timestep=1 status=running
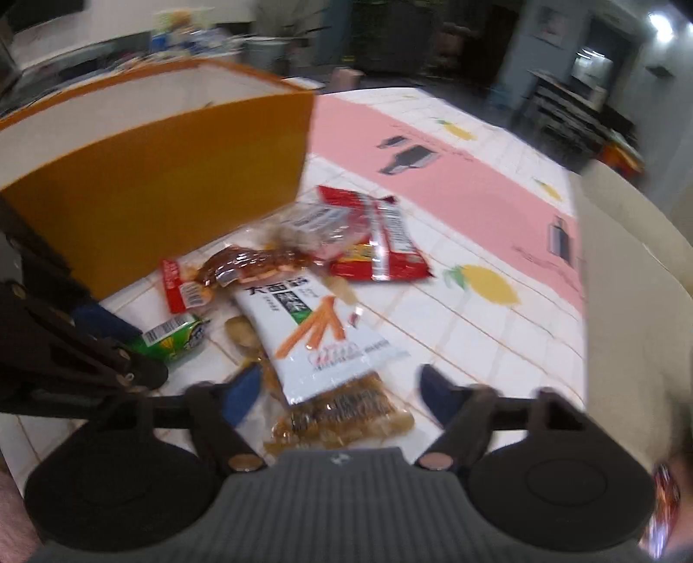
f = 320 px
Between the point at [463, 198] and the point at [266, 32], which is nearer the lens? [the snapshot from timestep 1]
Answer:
The point at [463, 198]
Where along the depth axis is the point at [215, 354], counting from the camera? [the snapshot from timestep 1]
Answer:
Approx. 19.4 centimeters
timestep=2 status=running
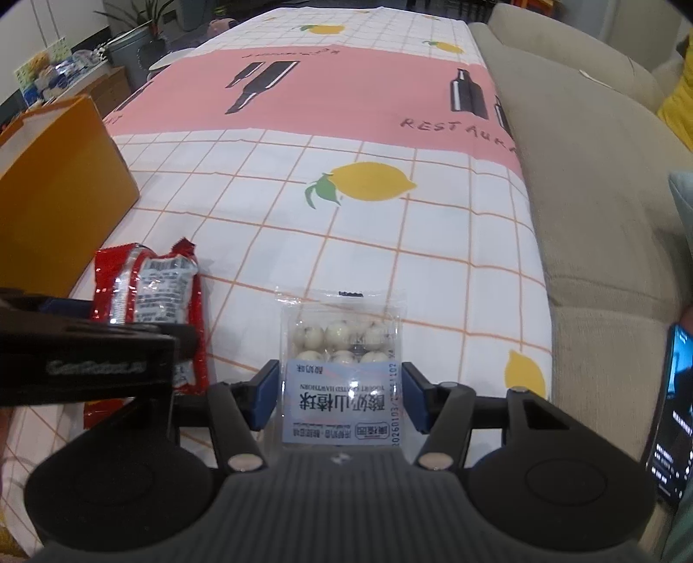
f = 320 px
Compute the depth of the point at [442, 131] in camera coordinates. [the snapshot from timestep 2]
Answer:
Approx. 27.2 centimeters
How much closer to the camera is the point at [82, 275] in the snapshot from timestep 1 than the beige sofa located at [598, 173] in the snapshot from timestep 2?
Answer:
9.3 centimeters
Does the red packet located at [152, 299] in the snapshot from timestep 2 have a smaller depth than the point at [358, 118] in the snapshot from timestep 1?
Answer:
Yes
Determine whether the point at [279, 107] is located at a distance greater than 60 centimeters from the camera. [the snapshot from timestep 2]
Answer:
No
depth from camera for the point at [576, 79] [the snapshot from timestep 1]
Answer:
Approx. 293.7 centimeters
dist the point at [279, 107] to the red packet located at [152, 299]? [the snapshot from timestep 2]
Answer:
Approx. 25.9 centimeters
